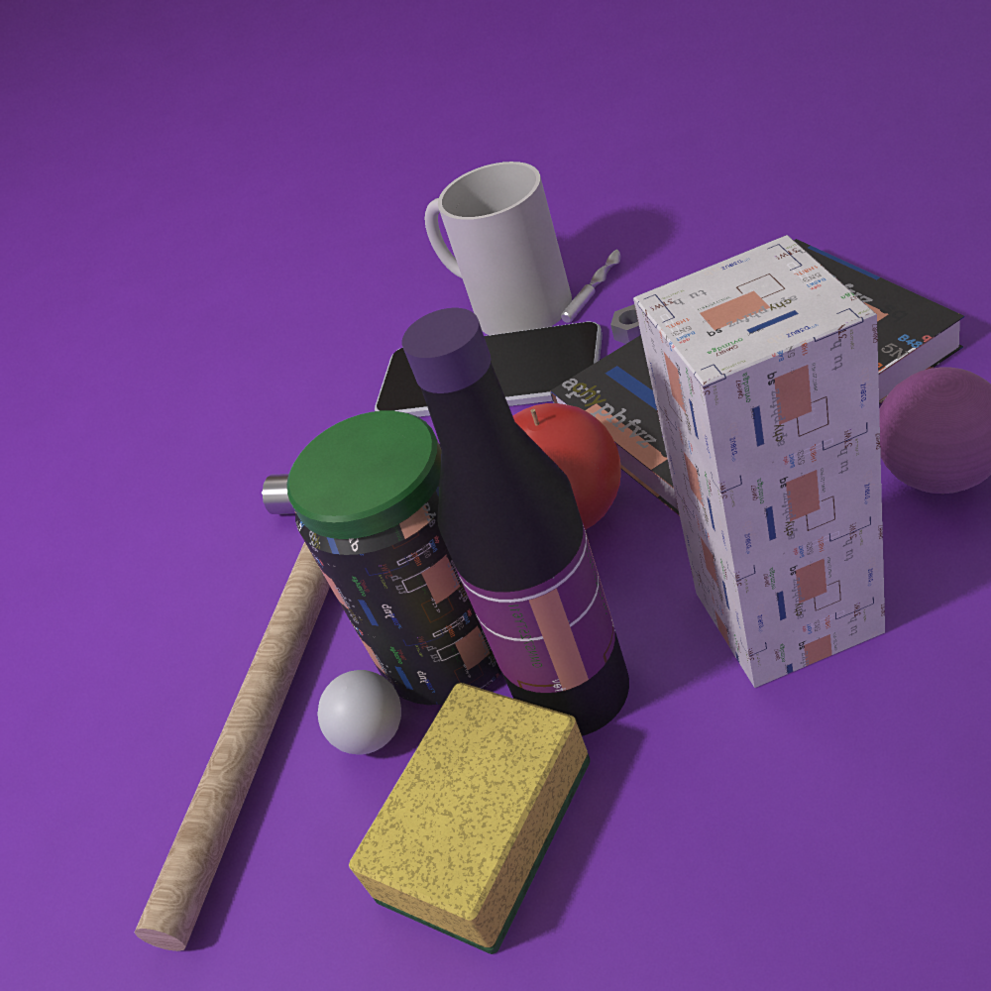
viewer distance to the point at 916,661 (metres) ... 0.510
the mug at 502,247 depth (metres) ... 0.731
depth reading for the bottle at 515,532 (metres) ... 0.434
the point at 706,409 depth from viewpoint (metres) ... 0.401
